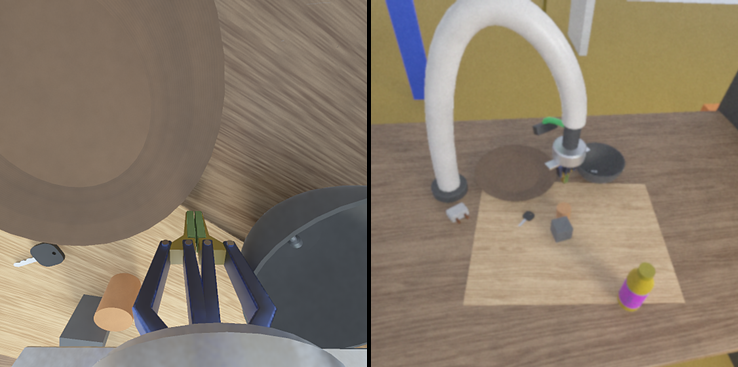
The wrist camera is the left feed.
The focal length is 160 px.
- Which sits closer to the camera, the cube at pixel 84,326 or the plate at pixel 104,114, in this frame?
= plate
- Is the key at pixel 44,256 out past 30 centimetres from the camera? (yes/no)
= no
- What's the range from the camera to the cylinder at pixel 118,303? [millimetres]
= 144
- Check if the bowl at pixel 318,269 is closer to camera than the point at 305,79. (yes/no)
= no
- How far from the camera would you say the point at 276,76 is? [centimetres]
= 11.2
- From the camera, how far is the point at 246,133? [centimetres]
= 12.5
